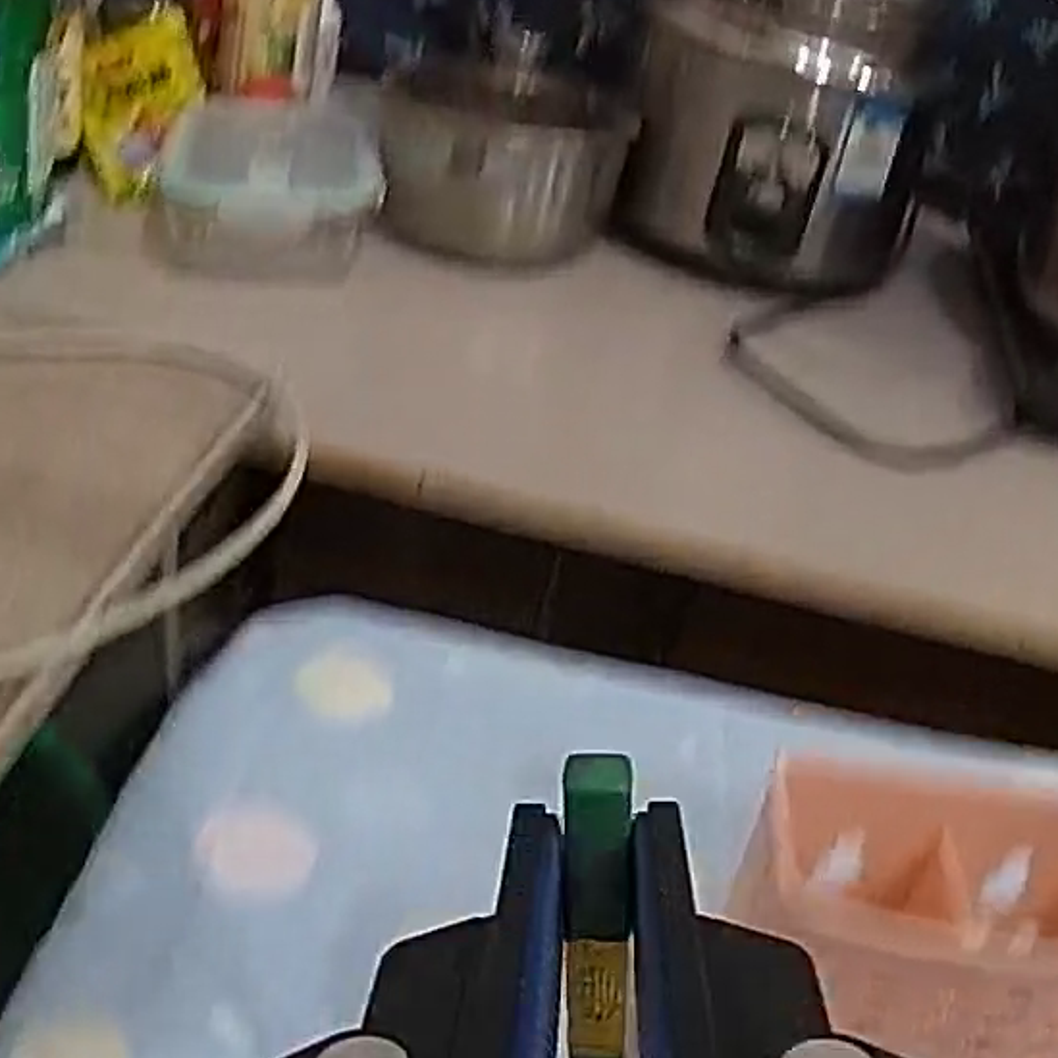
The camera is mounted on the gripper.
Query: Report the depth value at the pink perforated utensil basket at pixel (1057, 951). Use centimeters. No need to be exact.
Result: 29 cm or so.
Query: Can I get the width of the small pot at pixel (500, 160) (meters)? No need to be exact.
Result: Just about 0.17 m.
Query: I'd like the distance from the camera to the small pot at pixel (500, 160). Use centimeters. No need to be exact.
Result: Roughly 76 cm from the viewpoint.
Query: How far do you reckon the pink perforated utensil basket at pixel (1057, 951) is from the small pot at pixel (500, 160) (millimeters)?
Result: They're about 625 mm apart.
